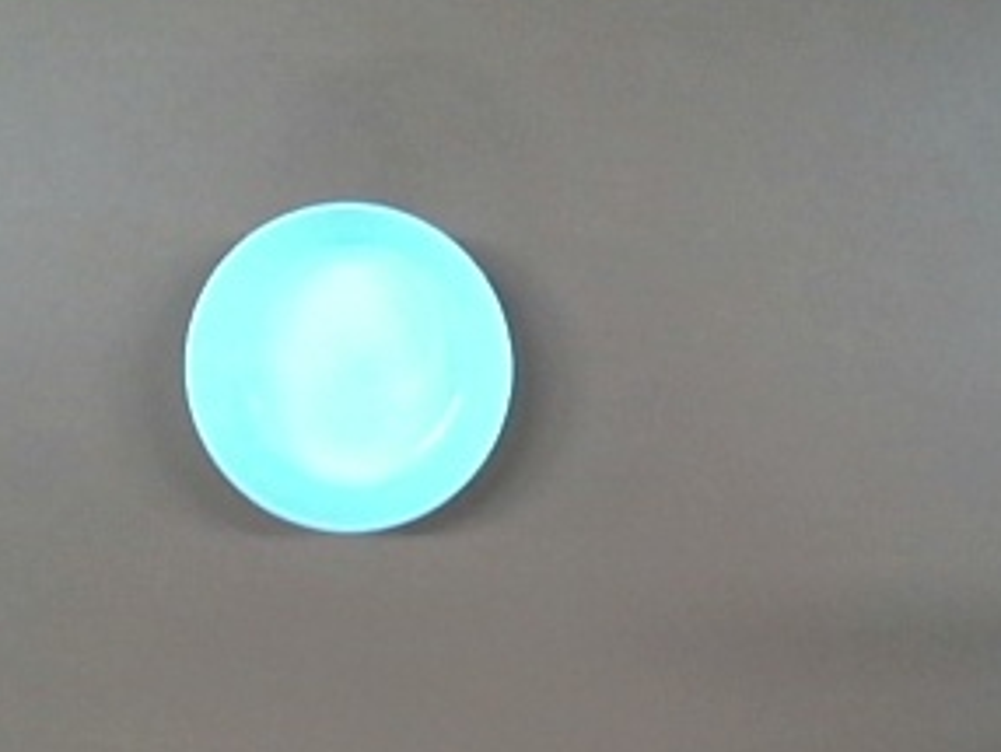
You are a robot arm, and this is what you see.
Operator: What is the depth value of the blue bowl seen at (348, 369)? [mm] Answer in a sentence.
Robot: The range from the camera to the blue bowl seen at (348, 369) is 531 mm.
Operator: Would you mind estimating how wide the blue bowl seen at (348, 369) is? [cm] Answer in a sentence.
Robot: The estimated width of the blue bowl seen at (348, 369) is 12.4 cm.
